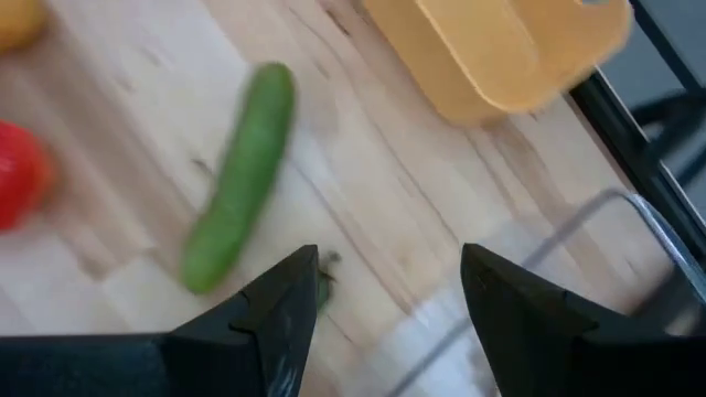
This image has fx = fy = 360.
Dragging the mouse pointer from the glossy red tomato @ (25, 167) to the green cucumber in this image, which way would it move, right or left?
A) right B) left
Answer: A)
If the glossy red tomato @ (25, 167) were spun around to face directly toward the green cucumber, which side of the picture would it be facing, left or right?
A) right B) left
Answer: A)
